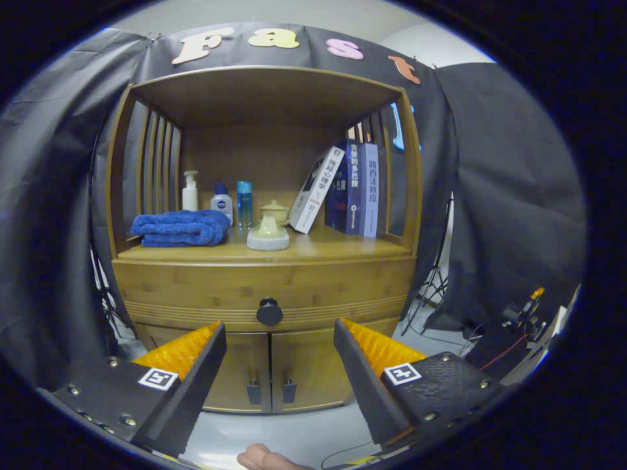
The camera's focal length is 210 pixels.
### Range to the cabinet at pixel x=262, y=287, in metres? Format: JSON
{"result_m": 0.304}

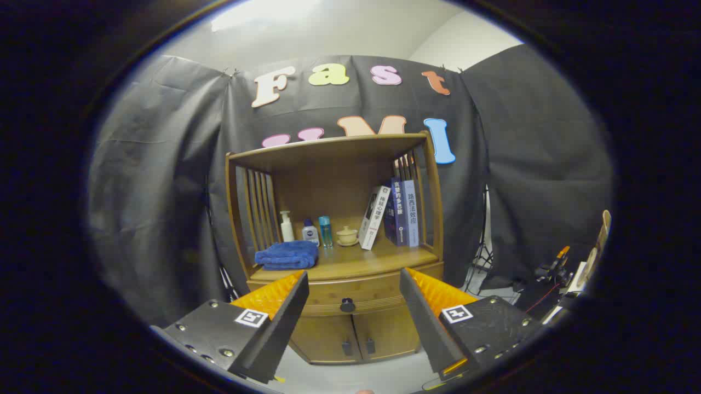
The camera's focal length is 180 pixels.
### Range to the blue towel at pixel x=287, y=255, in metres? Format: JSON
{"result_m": 0.471}

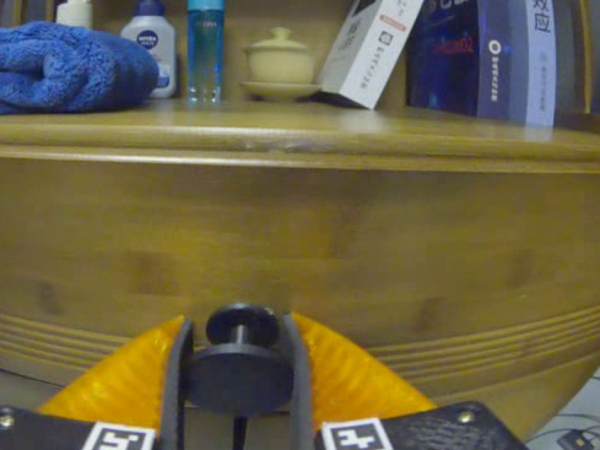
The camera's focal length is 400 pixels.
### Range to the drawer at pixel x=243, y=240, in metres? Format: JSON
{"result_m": 0.155}

